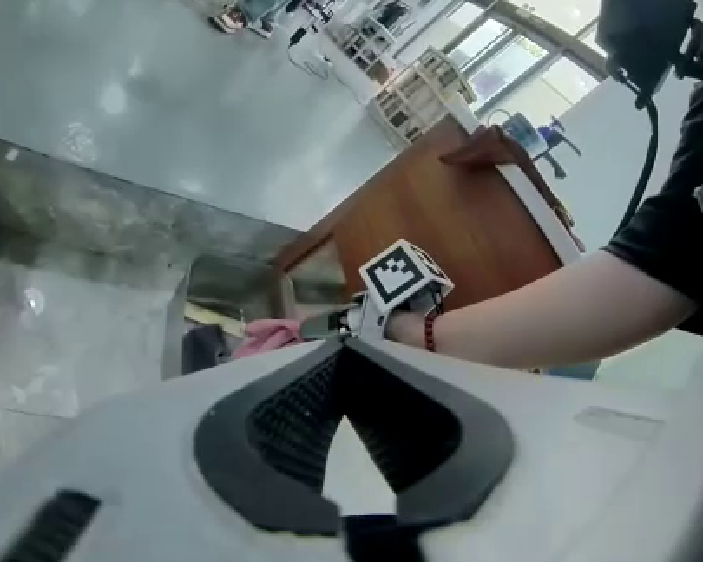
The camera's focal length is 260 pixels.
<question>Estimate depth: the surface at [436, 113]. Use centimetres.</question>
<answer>228.7 centimetres</answer>
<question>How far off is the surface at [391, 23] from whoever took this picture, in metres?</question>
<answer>3.329 metres</answer>
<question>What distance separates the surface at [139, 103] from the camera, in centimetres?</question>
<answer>39.9 centimetres</answer>
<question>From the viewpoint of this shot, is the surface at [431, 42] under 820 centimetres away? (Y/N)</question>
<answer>Y</answer>
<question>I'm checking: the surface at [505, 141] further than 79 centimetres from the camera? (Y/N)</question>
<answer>N</answer>
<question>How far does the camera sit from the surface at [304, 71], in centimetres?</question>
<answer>131.7 centimetres</answer>
